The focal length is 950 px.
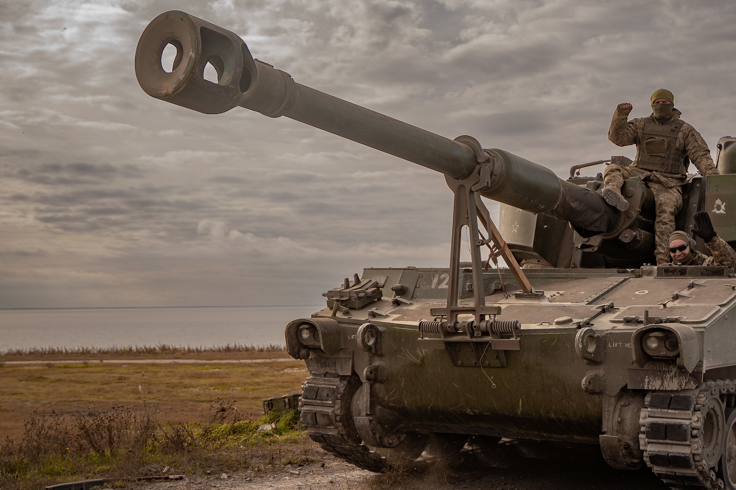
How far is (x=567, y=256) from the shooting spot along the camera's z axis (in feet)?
30.7

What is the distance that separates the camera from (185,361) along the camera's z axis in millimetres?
30994

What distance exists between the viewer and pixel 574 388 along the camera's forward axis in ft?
22.4

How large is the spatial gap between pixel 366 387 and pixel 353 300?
2.87ft

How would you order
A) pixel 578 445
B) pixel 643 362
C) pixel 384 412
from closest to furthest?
pixel 643 362 → pixel 384 412 → pixel 578 445

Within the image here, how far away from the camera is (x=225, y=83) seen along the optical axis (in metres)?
5.12

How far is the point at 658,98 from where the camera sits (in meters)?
9.24

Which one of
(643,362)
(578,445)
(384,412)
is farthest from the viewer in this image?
(578,445)

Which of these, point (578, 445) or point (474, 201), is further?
point (578, 445)

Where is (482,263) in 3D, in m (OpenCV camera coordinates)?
(0.97, 0.15, 8.02)

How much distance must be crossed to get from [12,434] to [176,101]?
9430mm

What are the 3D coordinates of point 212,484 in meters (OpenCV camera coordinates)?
(-1.38, 2.14, 8.55)

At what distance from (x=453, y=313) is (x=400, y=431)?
5.49 ft

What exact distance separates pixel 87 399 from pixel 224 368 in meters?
9.20

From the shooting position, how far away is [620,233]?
8.72 m

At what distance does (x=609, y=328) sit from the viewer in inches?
264

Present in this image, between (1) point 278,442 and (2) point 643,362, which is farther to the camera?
(1) point 278,442

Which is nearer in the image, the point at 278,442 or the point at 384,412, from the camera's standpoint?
the point at 384,412

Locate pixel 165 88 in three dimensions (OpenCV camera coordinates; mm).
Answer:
(-1036, -806, 5076)

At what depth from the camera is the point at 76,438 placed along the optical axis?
34.5 ft

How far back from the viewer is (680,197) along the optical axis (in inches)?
352

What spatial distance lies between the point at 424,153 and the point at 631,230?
9.83 ft

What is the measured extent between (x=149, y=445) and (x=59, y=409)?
6.57 meters
